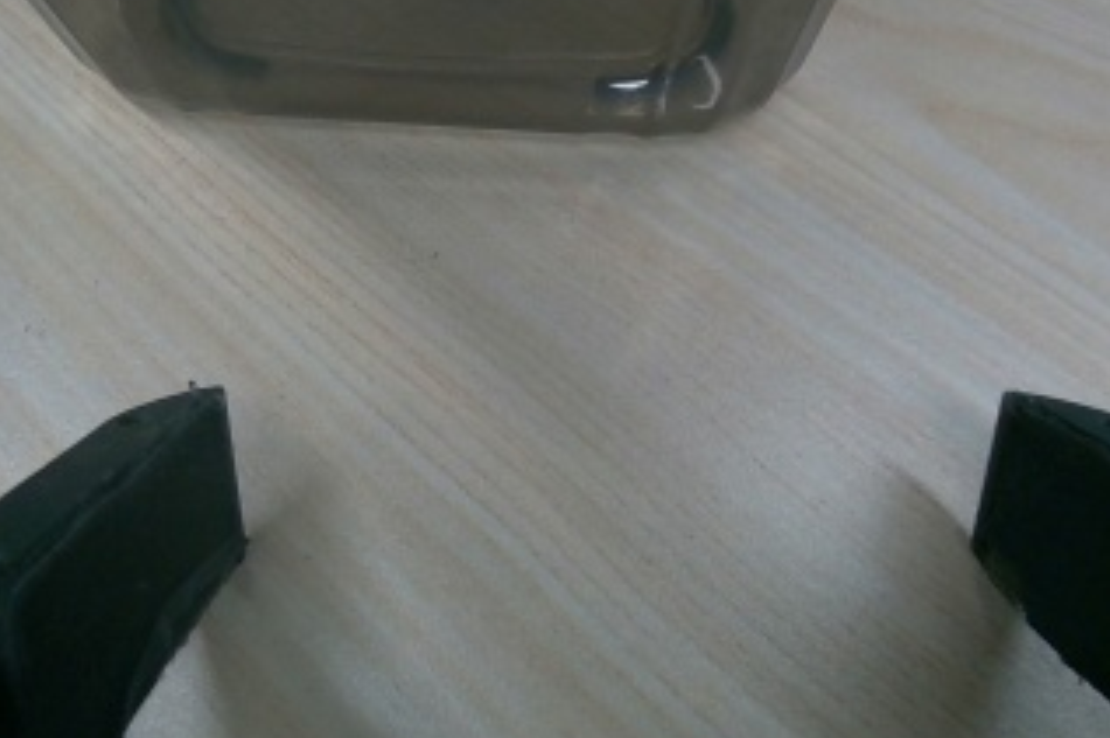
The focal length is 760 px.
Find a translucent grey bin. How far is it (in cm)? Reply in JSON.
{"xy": [635, 40], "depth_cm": 13.7}
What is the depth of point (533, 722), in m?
0.089
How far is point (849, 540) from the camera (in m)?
0.098
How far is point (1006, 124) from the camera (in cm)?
13.0
